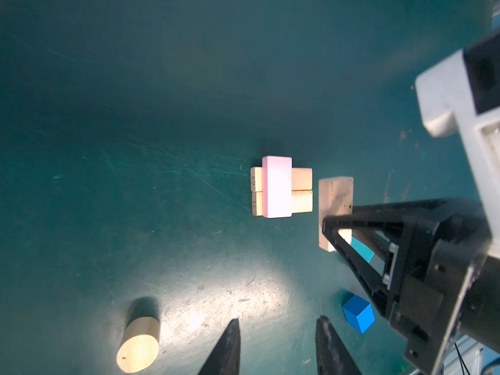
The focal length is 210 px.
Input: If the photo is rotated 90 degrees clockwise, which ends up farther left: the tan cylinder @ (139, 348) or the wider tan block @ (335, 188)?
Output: the tan cylinder
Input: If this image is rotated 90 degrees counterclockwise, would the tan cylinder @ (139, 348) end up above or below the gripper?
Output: below
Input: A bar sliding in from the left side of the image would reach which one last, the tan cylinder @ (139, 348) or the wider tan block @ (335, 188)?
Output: the wider tan block
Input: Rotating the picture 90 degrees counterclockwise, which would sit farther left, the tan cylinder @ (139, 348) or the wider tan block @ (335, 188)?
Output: the wider tan block
